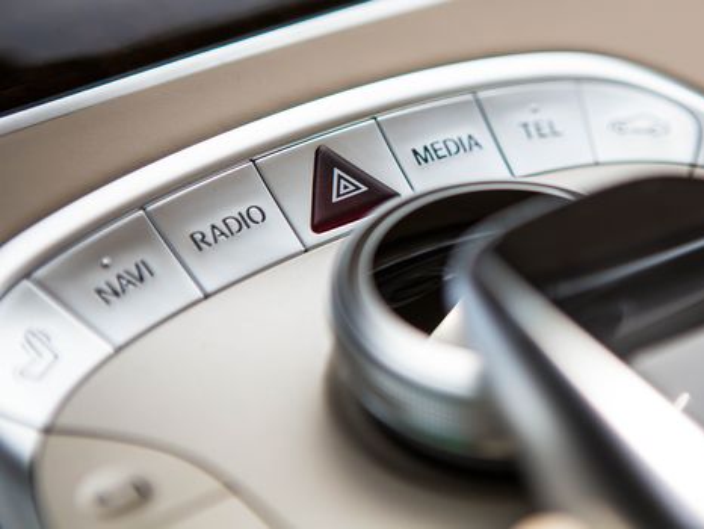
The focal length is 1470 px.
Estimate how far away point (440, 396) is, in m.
0.215
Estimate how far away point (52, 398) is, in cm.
23.2
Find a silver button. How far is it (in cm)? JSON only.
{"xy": [120, 280], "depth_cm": 24.3}
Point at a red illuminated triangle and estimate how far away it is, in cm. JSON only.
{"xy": [342, 191], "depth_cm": 25.8}
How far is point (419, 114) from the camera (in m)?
0.266
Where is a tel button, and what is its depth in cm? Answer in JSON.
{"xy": [538, 126], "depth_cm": 27.3}
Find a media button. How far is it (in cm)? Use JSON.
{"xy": [443, 144], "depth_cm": 26.5}
